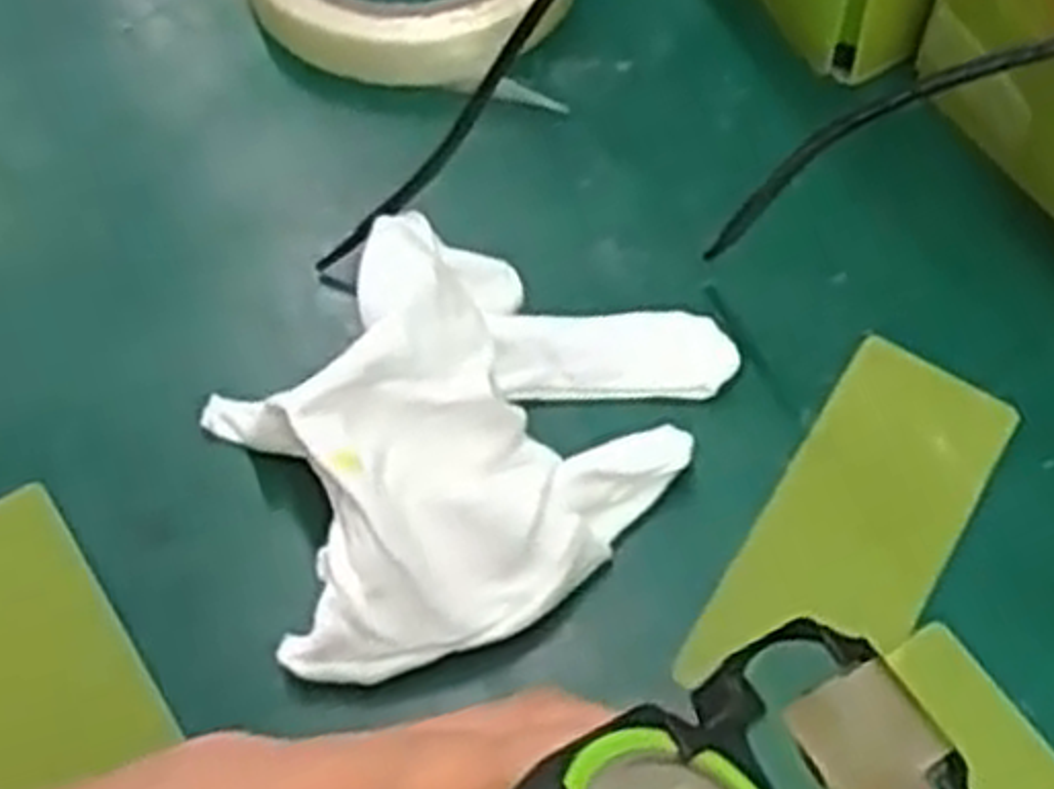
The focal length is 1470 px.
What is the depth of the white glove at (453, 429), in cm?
32.6
